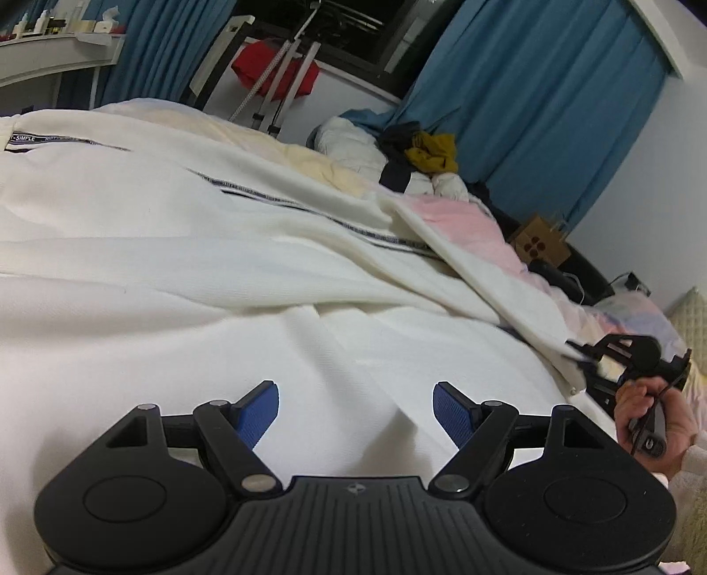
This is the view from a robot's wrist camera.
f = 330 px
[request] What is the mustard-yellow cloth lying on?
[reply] A puffy white bundle
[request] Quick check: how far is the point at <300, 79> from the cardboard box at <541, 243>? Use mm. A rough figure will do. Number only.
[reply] 1401
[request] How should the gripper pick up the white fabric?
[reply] Pinch a fold or an edge gently between the jaws and lift slowly so it doesn't snag or stretch.
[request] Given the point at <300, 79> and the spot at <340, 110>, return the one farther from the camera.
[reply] spot at <340, 110>
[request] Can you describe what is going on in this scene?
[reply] A large piece of white fabric is spread over a bed in a bedroom, with black gripper jaws in the foreground. On the right, a hand holds a black device close to the fabric's edge. Blue curtains, a window and some bundled items are in the background.
